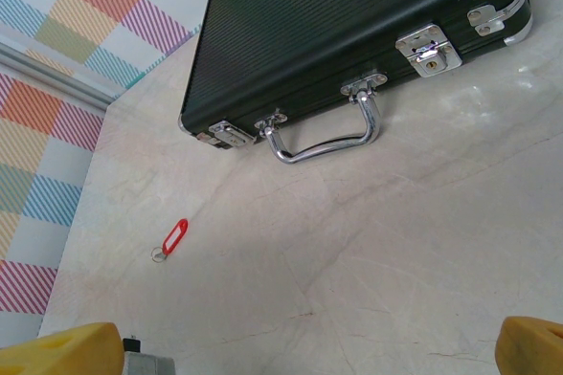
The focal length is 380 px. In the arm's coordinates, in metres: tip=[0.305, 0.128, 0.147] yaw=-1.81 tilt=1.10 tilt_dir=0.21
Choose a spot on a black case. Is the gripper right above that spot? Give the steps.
Black case: pixel (290, 34)
Spot straight below the gripper: (486, 365)
Gap right in the image ≈ -0.069 m
Gap up in the image ≈ 0.226 m
Image right, in the arm's axes = (cos(yaw), sin(yaw)) = (cos(-1.81), sin(-1.81)) = (-0.237, -0.972)
Image up, in the arm's axes = (-sin(yaw), cos(yaw)) = (0.972, -0.237)
Move = gap right × image right + gap up × image up = -0.069 × (-0.237, -0.972) + 0.226 × (0.972, -0.237) = (0.236, 0.014) m
New position = tip + move = (0.305, 0.128) + (0.236, 0.014) = (0.541, 0.142) m
Distance to move = √(0.236² + 0.014²) = 0.236 m
Lined up (within 0.02 m)? 0.236 ≥ 0.02, so no
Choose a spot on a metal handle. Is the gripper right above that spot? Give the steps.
Metal handle: pixel (362, 93)
Spot straight below the gripper: (486, 365)
Gap right in the image ≈ -0.034 m
Gap up in the image ≈ 0.173 m
Image right, in the arm's axes = (cos(yaw), sin(yaw)) = (cos(-1.81), sin(-1.81)) = (-0.237, -0.972)
Image up, in the arm's axes = (-sin(yaw), cos(yaw)) = (0.972, -0.237)
Move = gap right × image right + gap up × image up = -0.034 × (-0.237, -0.972) + 0.173 × (0.972, -0.237) = (0.176, -0.008) m
New position = tip + move = (0.305, 0.128) + (0.176, -0.008) = (0.481, 0.120) m
Distance to move = √(0.176² + (-0.008)²) = 0.176 m
Lined up (within 0.02 m)? 0.176 ≥ 0.02, so no
